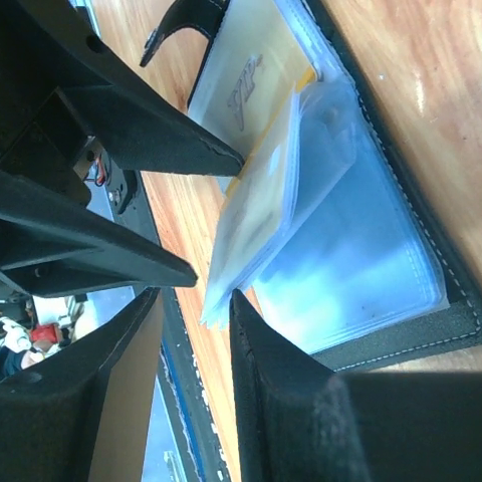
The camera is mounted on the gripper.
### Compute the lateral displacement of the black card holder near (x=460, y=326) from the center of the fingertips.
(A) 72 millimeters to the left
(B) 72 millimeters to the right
(B) 72 millimeters to the right

